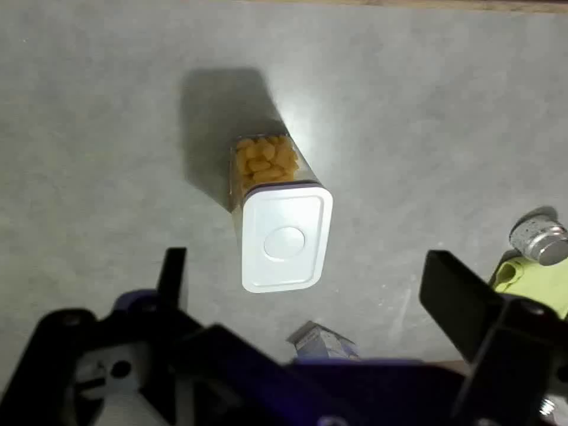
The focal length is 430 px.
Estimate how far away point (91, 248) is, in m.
0.713
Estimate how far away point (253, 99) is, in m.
0.596
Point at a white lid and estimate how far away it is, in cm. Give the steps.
Position in the image: (286, 209)
Opposite edges: (241, 237), (327, 237)
Span in pixels = 327 - 241 = 86 px
Physical span ≈ 10.6 cm
Depth = focal length · physical span / span in pixels = 430 · 10.6 / 86 = 53.0 cm
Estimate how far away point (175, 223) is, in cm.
70.2
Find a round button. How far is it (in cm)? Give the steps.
Position in the image: (283, 243)
Opposite edges: (264, 249), (304, 236)
Span in pixels = √((304 - 264)² + (249 - 236)²) = 42 px
Physical span ≈ 5.1 cm
Depth = focal length · physical span / span in pixels = 430 · 5.1 / 42 = 52.2 cm
